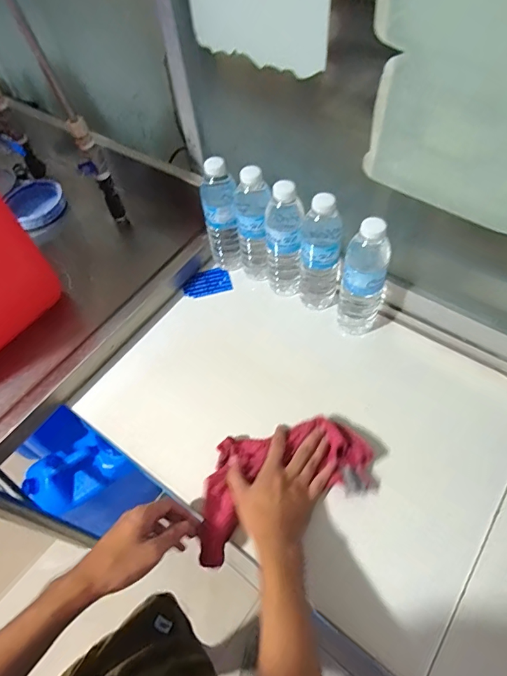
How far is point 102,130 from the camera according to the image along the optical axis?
35.41 inches

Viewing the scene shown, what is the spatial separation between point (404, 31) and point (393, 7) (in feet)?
0.077

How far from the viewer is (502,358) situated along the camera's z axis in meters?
0.639

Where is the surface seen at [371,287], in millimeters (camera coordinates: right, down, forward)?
(164, -71, 602)

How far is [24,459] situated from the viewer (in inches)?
45.61

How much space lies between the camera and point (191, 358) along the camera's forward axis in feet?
2.356

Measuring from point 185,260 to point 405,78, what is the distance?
0.430m

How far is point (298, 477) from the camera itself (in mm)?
554

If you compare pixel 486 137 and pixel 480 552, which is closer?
pixel 486 137

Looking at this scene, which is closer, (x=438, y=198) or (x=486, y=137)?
(x=486, y=137)

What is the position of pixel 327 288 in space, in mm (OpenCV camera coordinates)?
(119, -81, 699)

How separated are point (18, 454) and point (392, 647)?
1031 mm

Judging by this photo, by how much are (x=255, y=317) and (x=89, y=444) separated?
591 mm

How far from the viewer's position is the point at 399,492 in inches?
21.80

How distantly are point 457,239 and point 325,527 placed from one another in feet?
2.479

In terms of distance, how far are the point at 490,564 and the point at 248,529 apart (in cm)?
28.8

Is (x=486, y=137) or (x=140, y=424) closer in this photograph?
(x=486, y=137)

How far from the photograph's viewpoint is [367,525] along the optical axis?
541 millimetres

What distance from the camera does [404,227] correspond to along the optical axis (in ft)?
2.100

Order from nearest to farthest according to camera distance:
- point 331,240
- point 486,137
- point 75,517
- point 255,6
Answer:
point 486,137 < point 255,6 < point 331,240 < point 75,517

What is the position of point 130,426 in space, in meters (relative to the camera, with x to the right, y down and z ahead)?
(-0.185, 0.134, 0.649)

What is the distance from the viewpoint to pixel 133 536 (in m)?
0.450

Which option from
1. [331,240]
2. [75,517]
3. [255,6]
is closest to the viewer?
[255,6]
